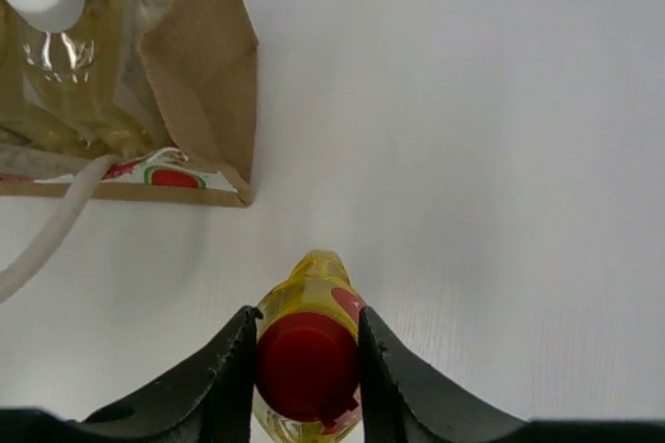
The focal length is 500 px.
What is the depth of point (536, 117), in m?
0.410
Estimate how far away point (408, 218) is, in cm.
40.1
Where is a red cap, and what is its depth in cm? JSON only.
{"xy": [307, 378], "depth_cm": 12.3}
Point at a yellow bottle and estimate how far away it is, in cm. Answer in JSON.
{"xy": [307, 407], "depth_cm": 12.3}
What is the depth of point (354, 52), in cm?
41.0
